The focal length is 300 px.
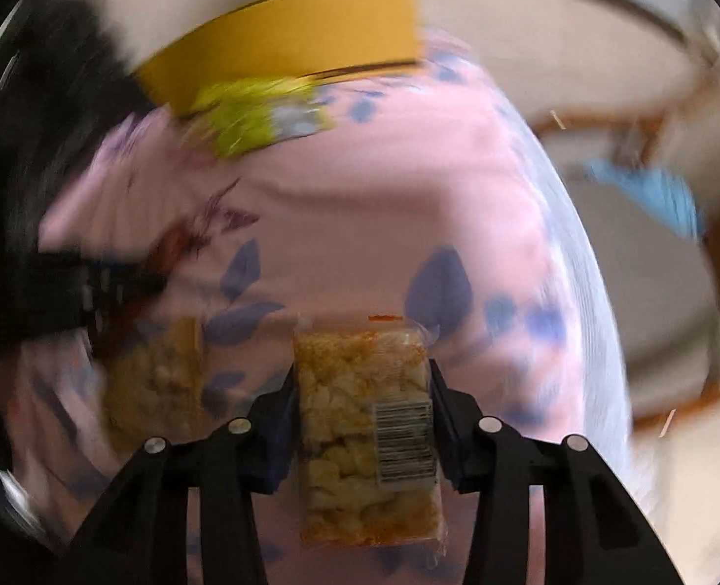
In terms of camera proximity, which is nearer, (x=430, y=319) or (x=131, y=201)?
(x=430, y=319)

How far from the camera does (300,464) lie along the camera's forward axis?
90mm

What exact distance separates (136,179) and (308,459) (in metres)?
0.37

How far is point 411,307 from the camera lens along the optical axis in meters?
0.14

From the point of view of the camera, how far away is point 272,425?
0.08 metres

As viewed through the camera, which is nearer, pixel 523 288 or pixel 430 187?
pixel 523 288

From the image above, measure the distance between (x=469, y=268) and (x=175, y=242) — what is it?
0.19 meters

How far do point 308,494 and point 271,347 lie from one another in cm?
7.8

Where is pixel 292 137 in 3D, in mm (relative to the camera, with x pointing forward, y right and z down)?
(235, -59, -134)

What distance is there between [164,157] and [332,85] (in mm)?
215

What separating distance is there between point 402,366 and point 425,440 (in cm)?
2.7

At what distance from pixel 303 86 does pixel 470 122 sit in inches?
6.73

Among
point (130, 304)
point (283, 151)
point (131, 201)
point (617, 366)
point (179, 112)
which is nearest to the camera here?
point (617, 366)

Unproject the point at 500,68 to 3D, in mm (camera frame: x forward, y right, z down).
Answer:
(420, 269, -433)

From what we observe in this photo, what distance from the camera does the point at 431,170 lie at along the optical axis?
0.19 meters

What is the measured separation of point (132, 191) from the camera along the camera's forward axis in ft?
0.86

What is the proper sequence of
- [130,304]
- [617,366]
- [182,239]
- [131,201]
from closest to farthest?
[617,366], [130,304], [182,239], [131,201]

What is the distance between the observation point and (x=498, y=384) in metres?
0.12

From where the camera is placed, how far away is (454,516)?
95 mm

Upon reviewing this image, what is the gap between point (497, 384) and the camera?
11.7cm

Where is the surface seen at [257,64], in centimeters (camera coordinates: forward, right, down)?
(24.4, -11.2, -24.5)

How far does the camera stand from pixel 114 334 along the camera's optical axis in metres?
0.16

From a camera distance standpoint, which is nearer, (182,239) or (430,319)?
(430,319)
